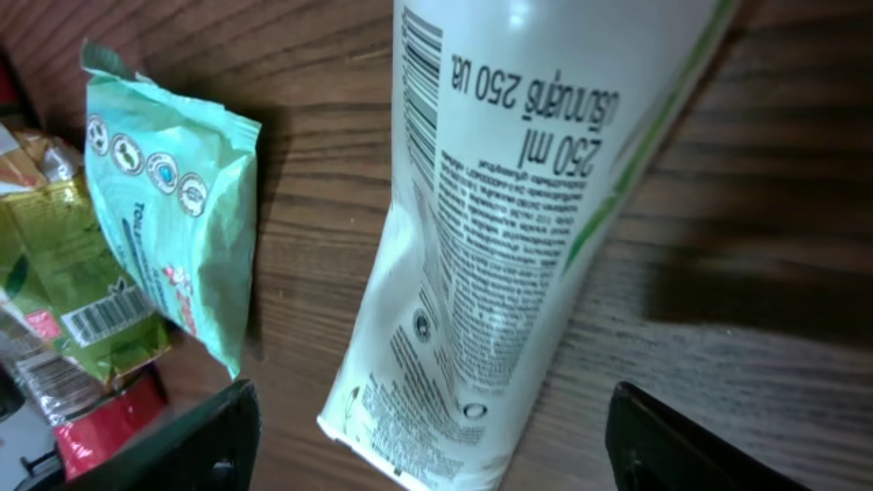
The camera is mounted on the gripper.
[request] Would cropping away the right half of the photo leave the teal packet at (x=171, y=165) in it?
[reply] yes
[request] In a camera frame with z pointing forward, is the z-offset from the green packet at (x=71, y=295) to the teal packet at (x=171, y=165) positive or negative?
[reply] negative
